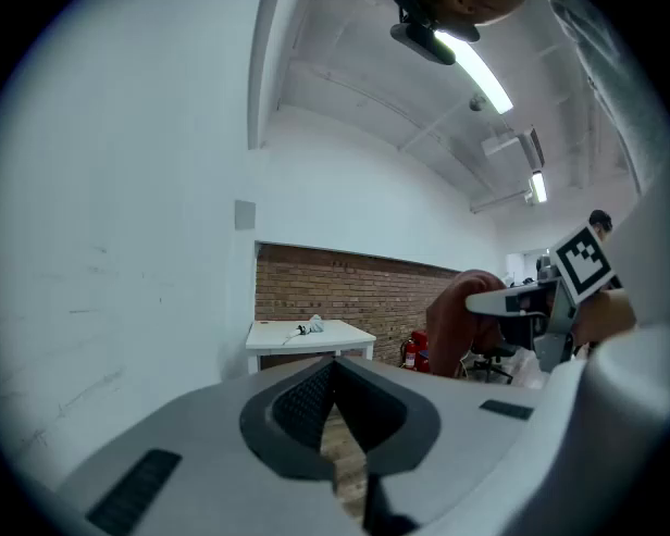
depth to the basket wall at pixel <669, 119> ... Not found
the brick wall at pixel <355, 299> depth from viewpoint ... 1.73 metres
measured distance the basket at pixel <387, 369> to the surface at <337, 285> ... No basket visible
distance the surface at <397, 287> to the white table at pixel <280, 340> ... 1.56 metres
